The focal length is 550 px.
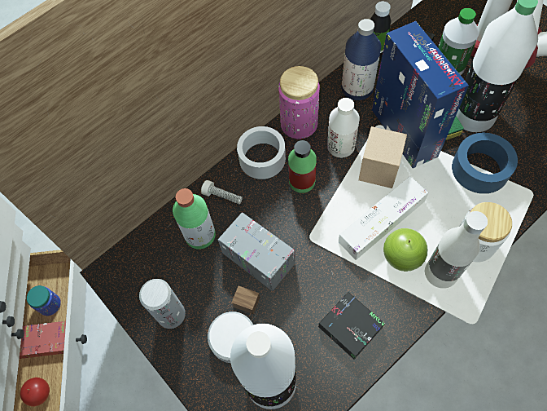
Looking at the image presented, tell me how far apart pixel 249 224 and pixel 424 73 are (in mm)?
401

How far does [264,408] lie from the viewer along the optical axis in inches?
37.04

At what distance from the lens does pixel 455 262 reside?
901 mm

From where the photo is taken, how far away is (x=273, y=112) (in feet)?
4.904

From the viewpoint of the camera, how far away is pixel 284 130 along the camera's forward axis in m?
1.169

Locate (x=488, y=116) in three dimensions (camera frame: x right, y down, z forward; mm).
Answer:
(427, -177, 1113)

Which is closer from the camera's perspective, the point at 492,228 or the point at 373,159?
the point at 492,228

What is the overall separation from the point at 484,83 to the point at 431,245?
31.3 cm

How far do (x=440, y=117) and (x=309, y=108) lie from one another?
0.246 m

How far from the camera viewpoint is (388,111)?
3.673 ft

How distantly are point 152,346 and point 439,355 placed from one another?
3.049 feet

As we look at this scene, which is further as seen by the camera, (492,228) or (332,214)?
(332,214)

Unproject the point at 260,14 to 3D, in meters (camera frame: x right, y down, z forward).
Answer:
(-0.027, -0.402, 1.164)

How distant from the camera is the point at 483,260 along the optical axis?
1025mm

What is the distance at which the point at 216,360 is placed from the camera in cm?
98.0

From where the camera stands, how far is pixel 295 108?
1.073 meters

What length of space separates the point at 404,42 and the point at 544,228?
1046mm

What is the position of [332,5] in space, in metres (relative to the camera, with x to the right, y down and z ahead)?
(0.142, -0.483, 1.341)

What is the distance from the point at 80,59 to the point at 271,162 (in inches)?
15.86

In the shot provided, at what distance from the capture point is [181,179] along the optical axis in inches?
54.78

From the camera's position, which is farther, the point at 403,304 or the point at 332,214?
the point at 332,214
